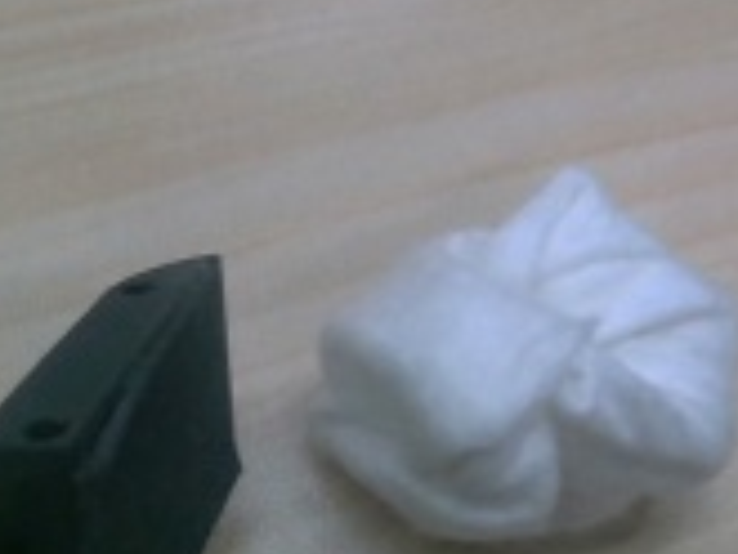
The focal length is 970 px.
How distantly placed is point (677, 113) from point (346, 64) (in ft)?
0.176

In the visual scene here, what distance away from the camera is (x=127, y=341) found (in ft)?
0.263

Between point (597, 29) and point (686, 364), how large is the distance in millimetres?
71

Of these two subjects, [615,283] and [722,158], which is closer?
[615,283]

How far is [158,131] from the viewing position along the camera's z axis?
0.141 m

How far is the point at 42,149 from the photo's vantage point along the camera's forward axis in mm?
137

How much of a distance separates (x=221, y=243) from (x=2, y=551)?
7.0 centimetres

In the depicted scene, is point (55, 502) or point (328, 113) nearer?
point (55, 502)

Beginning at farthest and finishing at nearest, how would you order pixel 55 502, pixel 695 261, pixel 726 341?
pixel 695 261 → pixel 726 341 → pixel 55 502

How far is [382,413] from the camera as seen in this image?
0.101 meters

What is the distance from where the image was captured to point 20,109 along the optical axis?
140mm

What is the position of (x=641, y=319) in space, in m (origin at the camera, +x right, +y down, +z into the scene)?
(0.033, 0.005, 0.114)

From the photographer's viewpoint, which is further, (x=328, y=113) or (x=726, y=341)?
(x=328, y=113)

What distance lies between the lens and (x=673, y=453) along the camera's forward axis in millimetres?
101

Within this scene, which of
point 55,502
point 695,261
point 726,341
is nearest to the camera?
point 55,502

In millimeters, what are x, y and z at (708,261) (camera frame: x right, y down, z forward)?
(51, -2, 141)

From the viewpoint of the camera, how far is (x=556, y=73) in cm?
15.4

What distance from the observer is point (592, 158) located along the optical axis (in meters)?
0.147

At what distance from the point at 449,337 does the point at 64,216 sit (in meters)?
0.063

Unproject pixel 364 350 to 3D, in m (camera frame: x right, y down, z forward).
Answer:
(0.000, 0.007, 0.100)

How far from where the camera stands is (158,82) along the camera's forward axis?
145mm

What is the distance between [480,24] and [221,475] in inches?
3.34

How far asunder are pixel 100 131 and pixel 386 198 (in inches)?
1.63
